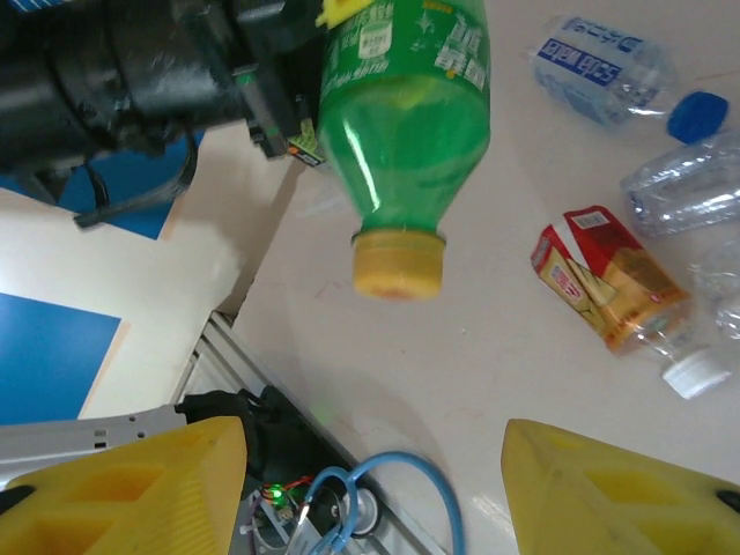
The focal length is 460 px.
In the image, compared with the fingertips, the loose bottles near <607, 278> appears higher.
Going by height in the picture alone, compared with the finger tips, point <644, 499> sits lower.
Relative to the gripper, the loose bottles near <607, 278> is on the right.
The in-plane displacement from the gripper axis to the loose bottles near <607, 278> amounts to 15cm right and 6cm down.
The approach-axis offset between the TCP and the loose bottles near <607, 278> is 19cm.
